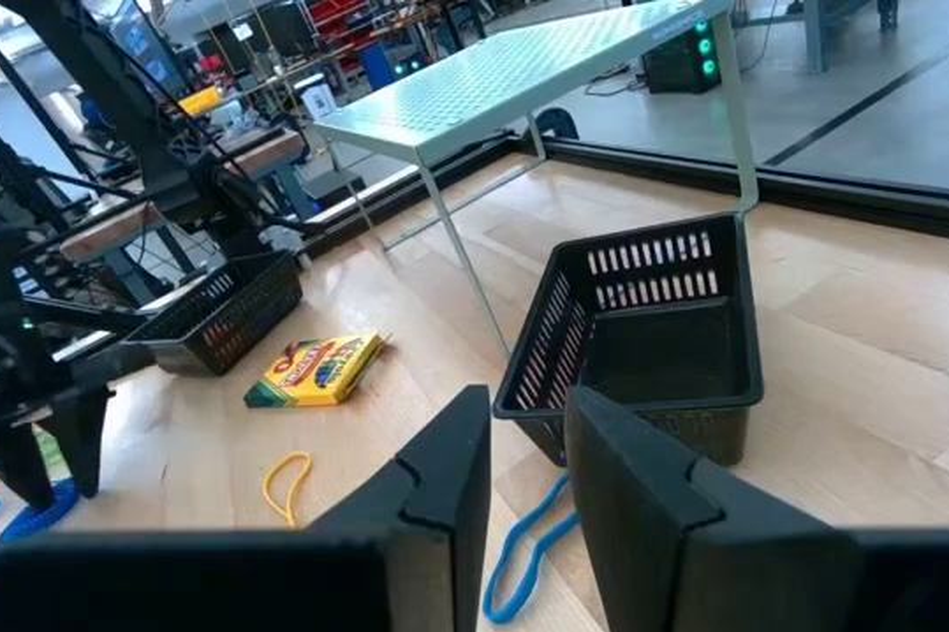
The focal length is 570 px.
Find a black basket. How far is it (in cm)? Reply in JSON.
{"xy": [210, 326], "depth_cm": 51.9}
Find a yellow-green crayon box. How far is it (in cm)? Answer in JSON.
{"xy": [312, 377], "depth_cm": 44.0}
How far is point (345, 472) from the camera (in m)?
0.350
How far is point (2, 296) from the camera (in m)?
0.402
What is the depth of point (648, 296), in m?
0.362
